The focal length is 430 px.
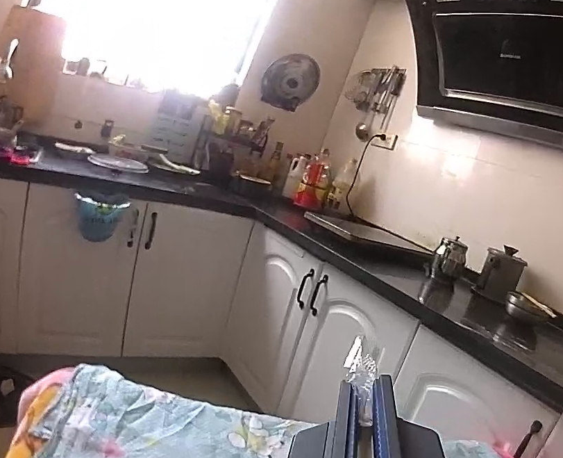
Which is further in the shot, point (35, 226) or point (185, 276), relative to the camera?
point (185, 276)

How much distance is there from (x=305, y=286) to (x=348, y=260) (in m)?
0.225

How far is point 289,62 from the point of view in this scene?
201.8 centimetres

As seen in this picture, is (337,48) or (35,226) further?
(337,48)

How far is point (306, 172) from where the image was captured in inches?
74.56

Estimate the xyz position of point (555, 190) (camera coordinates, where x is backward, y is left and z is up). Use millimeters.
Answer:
(-1186, -873, 154)

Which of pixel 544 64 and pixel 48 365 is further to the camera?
pixel 48 365

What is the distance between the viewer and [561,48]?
101.1 cm

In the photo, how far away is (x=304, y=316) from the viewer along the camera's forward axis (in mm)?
1271

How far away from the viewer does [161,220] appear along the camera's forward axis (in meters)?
1.399

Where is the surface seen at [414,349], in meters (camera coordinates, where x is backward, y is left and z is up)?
(-0.915, -0.300, -0.272)

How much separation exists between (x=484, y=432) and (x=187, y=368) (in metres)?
1.173

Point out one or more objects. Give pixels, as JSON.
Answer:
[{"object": "black countertop", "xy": [498, 331]}]

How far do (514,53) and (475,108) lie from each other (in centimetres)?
27.8

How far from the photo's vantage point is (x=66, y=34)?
1.507m

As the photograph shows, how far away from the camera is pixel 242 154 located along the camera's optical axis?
6.470 ft

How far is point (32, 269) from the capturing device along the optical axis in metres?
1.207

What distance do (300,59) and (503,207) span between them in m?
1.241
